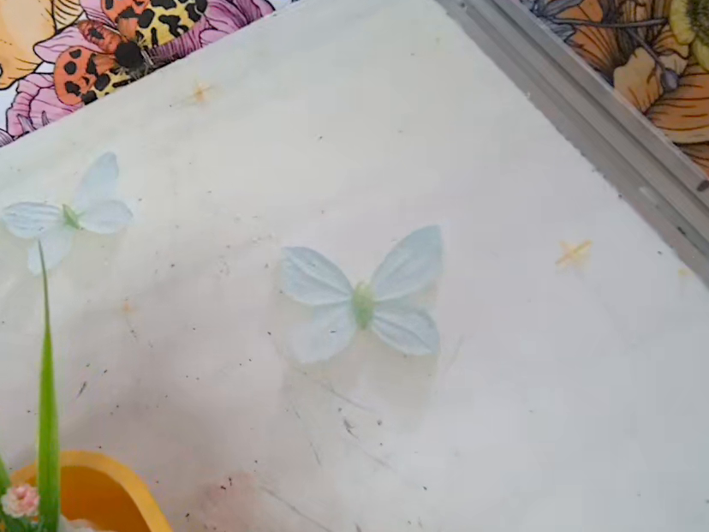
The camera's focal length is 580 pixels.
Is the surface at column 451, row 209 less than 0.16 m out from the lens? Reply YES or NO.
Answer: NO
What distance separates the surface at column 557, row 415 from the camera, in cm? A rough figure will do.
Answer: That's 32 cm.
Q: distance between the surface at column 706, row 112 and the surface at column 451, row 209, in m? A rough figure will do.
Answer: 0.18 m or so.
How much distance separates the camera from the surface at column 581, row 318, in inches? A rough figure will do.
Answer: 14 in from the camera.
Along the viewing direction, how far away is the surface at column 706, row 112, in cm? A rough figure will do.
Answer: It's 44 cm away.
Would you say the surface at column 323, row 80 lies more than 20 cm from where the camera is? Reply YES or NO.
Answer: YES
